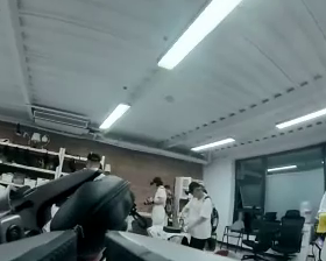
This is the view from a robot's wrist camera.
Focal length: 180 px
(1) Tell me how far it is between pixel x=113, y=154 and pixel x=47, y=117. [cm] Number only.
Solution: 203
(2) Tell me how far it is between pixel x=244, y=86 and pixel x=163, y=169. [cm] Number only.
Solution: 326
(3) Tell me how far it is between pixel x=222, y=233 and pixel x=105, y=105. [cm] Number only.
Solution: 481
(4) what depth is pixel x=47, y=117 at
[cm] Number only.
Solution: 330
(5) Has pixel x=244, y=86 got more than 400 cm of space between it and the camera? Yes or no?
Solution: No.
